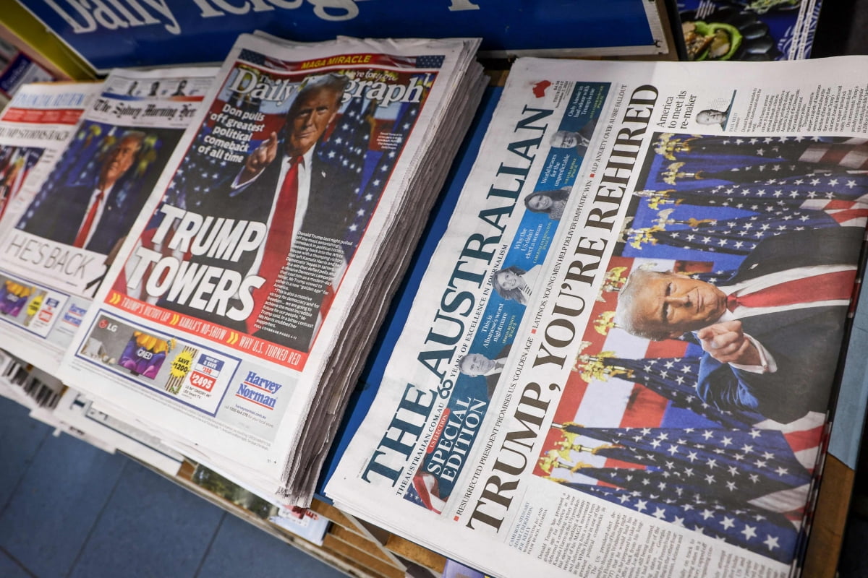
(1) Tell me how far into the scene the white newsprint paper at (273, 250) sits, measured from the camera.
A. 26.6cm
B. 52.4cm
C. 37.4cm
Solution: B
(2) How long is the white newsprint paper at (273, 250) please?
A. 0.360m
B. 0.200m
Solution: A
